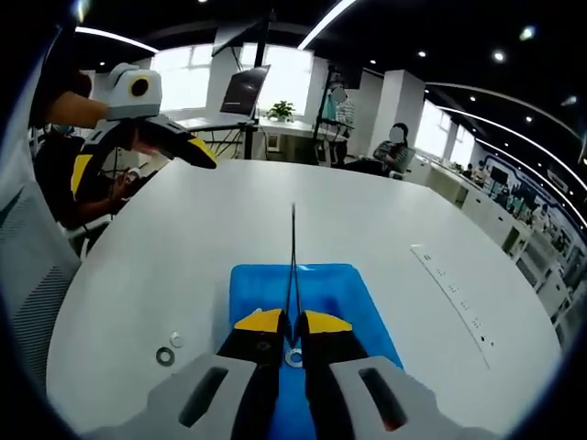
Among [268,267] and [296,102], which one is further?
[296,102]

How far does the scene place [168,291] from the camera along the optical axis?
17.5cm

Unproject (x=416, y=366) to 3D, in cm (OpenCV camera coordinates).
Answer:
(13.5, 15.6, 13.7)

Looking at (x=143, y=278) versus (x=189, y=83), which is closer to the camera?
(x=143, y=278)

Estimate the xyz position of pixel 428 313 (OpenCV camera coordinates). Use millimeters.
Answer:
(186, 125, 199)

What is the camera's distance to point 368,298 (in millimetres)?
157

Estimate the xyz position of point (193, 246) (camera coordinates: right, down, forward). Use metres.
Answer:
(-0.142, 0.031, 0.244)

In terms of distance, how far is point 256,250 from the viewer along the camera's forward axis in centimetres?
26.2

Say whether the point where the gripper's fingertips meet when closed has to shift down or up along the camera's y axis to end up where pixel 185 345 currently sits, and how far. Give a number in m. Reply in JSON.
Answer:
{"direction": "down", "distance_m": 0.051}

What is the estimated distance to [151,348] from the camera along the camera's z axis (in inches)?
4.53

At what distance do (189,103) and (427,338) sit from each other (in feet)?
15.69

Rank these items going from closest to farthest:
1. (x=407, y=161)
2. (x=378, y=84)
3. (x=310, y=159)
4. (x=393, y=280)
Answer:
(x=393, y=280) < (x=407, y=161) < (x=310, y=159) < (x=378, y=84)

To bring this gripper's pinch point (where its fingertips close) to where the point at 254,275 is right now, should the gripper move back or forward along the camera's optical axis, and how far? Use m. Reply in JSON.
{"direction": "forward", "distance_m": 0.041}

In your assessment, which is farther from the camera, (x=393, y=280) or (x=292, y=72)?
(x=292, y=72)

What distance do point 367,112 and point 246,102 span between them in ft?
14.02

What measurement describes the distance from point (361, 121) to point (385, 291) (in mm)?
4672

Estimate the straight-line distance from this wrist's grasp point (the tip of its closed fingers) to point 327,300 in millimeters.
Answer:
86

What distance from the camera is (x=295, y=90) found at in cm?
344.4

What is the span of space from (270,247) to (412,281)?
22.5 centimetres

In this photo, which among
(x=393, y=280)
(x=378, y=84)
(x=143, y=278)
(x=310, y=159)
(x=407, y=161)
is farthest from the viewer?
(x=378, y=84)

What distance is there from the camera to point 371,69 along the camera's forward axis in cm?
320.1

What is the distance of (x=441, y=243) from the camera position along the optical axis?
14.52 inches

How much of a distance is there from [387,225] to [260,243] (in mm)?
275

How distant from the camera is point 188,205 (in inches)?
12.83

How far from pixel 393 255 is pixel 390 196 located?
1.043ft

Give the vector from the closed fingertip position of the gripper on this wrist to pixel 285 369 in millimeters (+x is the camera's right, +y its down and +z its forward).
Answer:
(-12, 65, 7)

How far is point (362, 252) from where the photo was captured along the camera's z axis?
29.7cm
